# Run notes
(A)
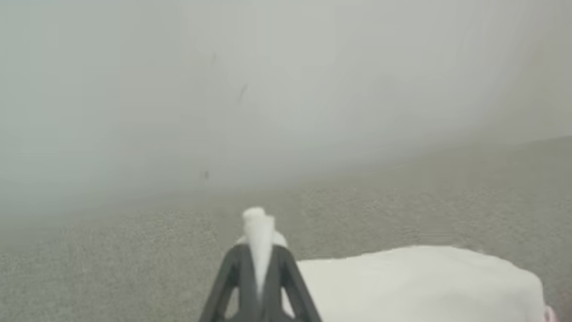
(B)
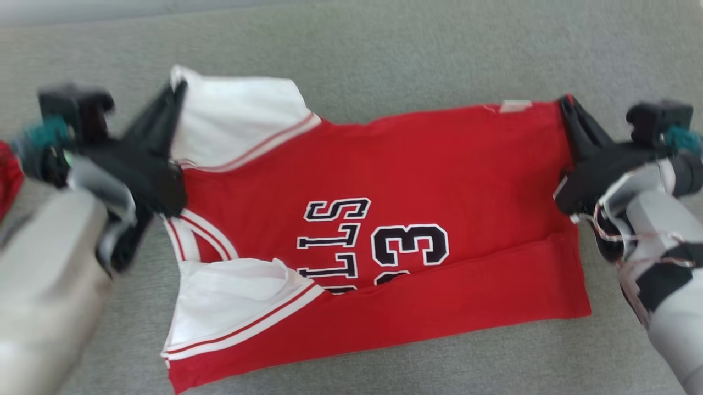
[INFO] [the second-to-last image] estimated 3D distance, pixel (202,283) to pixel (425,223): 195 mm
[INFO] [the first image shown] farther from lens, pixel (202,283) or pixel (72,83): Pixel (72,83)
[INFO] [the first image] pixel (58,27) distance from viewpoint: 344 mm
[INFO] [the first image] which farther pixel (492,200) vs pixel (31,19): Pixel (492,200)
